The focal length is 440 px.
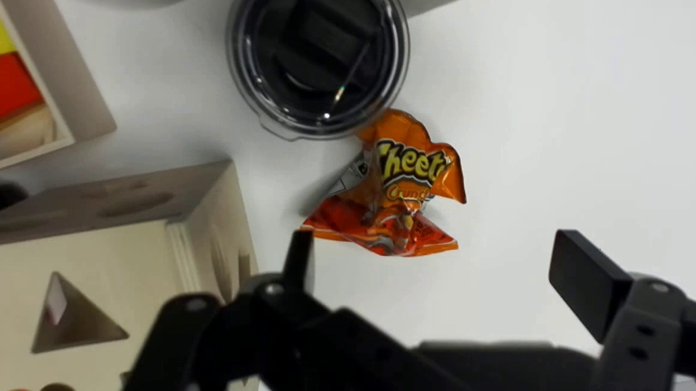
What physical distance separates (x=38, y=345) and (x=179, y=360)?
200 mm

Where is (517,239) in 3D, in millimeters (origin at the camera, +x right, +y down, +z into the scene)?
(147, 38, 381)

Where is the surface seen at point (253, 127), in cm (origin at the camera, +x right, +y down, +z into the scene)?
(-7.0, -5.1, 32.8)

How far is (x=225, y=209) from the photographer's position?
28.3 cm

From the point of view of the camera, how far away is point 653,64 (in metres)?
0.351

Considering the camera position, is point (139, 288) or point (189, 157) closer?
point (139, 288)

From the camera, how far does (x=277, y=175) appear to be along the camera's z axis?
0.341m

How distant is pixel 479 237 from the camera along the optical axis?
37.6cm

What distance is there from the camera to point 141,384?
83 mm

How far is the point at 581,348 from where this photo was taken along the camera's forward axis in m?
0.423

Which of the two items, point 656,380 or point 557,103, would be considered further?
point 557,103

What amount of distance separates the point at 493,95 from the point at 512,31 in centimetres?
4.8

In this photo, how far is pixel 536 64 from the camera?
0.340 meters

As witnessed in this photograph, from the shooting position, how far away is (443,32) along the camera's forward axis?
0.325m

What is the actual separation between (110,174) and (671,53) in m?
0.445

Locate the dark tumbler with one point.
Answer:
[321, 44]

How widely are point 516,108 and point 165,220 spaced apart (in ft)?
0.890

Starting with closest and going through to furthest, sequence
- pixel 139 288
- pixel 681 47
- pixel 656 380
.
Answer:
pixel 656 380
pixel 139 288
pixel 681 47
